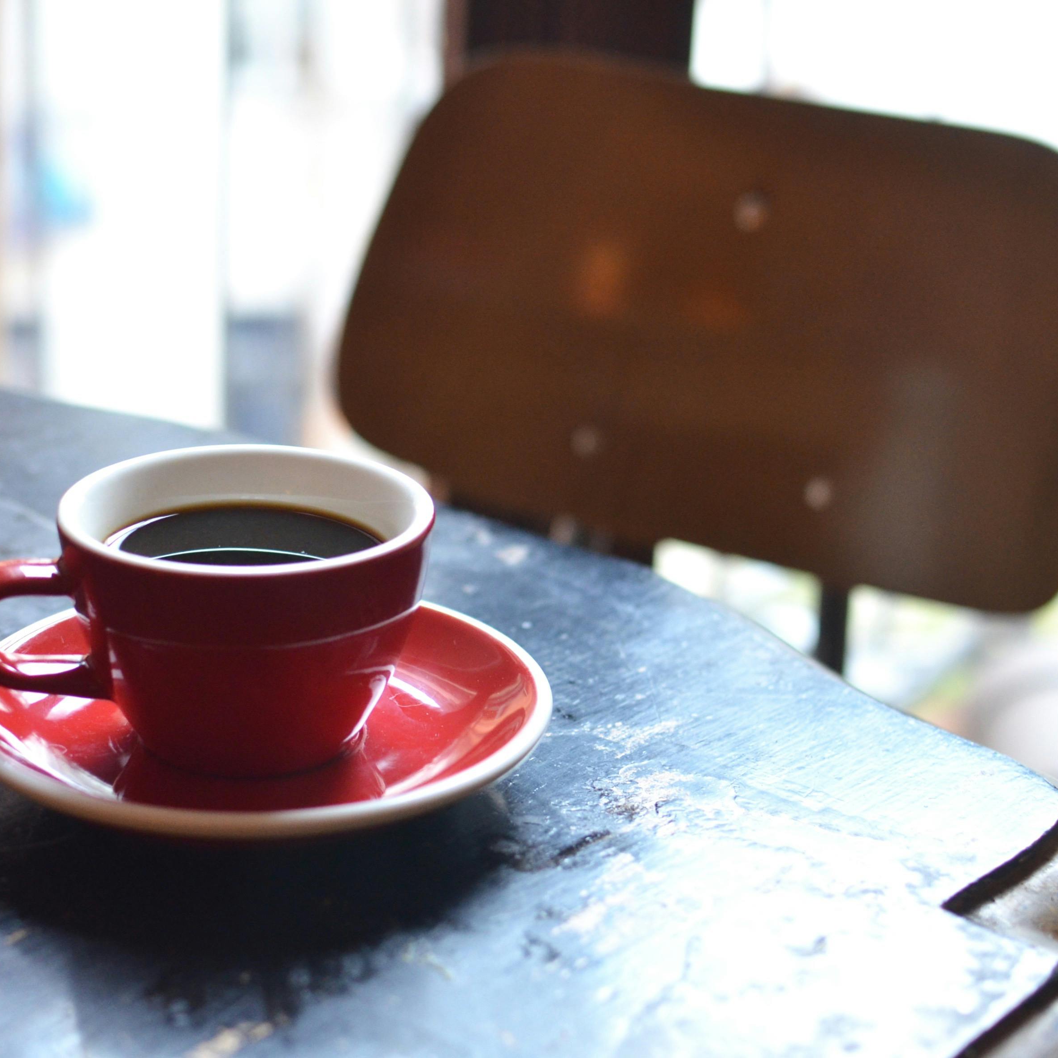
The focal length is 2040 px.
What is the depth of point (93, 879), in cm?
46.1
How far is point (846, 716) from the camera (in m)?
0.544
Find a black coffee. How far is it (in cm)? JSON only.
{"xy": [242, 536], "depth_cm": 51.6}
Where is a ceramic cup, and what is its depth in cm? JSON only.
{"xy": [223, 622], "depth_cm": 46.3}
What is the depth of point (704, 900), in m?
0.458
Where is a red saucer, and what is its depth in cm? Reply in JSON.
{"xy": [368, 785], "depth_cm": 48.1}
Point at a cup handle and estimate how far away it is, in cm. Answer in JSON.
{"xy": [2, 662], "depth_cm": 49.8}
